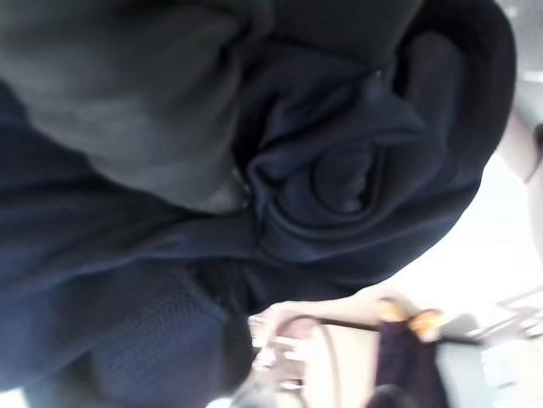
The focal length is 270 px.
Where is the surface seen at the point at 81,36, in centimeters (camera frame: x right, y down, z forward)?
(-4.5, -4.6, 6.8)

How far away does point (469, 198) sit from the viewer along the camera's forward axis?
5.36 inches

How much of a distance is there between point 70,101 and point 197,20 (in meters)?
0.045

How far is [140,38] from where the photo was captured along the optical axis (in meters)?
0.075

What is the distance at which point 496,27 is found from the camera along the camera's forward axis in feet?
0.400

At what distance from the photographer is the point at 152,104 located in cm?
8.9

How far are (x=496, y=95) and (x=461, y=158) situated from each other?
3.4cm

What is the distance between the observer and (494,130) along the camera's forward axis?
0.136 metres

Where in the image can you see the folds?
(340, 171)

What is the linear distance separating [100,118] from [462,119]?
0.166 meters

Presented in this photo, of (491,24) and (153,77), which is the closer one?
(153,77)

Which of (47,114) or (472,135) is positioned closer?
(47,114)

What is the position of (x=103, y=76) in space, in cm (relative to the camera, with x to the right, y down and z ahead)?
(-4.4, -4.0, 7.7)

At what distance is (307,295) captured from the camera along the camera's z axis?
12.2 cm

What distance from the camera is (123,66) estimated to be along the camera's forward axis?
7.7 cm

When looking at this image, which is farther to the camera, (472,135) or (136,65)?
(472,135)

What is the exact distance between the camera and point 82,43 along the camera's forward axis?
0.069 m

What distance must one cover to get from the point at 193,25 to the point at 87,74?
0.113 feet
